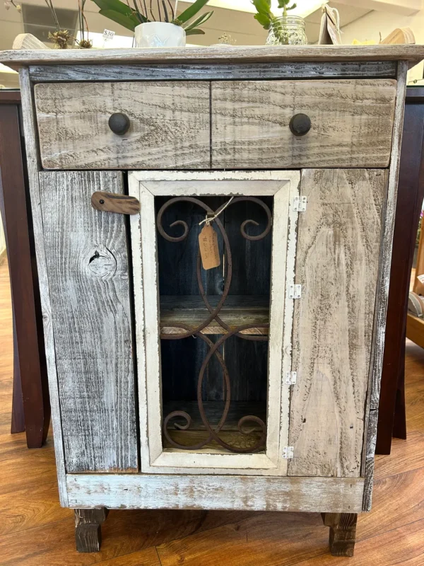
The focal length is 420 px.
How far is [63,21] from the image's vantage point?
14.4 ft

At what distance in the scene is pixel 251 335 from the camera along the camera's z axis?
0.93 m

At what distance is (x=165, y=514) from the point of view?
3.64 ft

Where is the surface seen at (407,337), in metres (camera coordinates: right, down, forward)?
(1.00, 0.28, 2.14)

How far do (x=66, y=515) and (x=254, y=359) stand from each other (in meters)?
0.66

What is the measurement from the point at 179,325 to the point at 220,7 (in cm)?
391

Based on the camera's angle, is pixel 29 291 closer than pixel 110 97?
No

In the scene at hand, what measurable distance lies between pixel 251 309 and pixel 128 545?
65 cm

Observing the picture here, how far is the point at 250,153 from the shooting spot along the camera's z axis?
0.81 m

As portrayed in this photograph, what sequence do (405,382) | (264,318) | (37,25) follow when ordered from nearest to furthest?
(264,318) → (405,382) → (37,25)

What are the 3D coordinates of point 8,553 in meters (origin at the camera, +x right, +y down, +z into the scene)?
(-0.48, 0.63, 0.98)

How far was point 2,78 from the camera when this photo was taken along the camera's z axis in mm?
6156

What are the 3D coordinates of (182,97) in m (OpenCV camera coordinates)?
(-0.06, -0.35, 0.79)

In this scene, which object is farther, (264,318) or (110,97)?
(264,318)

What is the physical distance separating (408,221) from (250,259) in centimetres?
47

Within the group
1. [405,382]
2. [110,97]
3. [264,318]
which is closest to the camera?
[110,97]

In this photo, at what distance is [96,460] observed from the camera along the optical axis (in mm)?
947

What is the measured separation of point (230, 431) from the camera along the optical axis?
3.42ft

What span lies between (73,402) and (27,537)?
40cm

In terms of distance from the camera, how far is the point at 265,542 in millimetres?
1023

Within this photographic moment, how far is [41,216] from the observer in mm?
841

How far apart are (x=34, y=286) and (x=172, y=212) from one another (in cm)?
50

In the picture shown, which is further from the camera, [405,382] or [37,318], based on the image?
[405,382]
